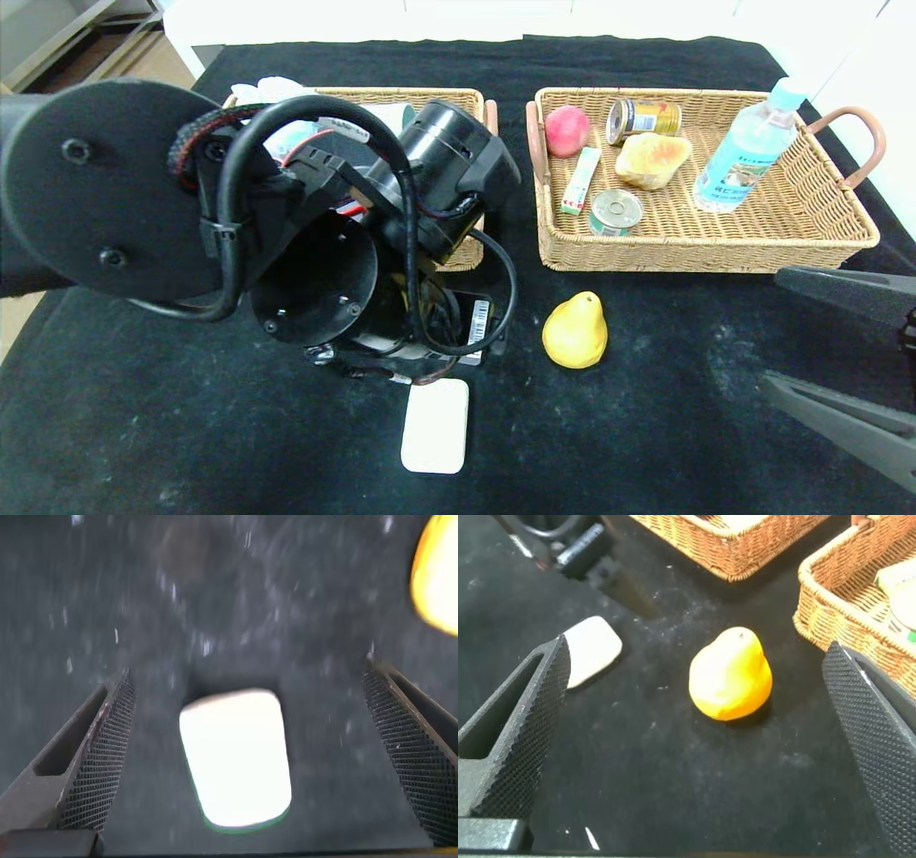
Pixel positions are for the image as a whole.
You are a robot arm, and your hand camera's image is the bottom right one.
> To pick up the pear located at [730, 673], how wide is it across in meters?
0.072m
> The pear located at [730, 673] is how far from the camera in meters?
0.279m
